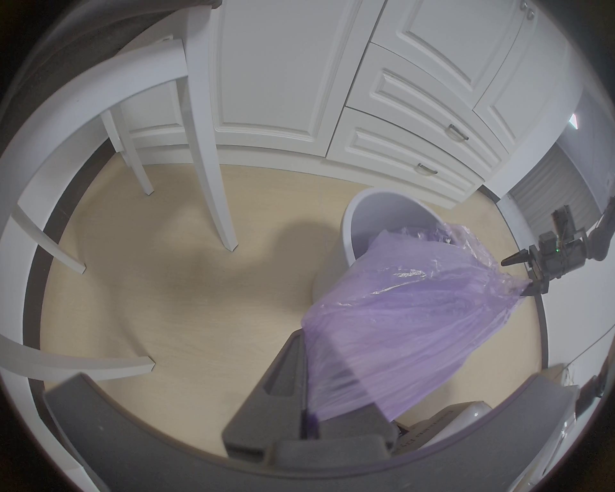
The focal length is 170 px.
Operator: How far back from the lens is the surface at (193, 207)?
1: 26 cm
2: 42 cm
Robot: 2
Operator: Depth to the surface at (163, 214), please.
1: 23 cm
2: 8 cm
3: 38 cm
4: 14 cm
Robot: 3
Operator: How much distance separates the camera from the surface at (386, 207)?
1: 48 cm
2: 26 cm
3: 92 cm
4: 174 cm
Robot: 2
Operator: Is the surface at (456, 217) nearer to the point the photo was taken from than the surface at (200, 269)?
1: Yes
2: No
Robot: 2
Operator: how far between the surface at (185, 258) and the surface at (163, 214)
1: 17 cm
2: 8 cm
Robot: 1
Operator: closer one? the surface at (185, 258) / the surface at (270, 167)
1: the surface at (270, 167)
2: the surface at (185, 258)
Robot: 2
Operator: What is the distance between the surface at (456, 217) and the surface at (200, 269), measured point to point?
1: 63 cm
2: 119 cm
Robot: 2
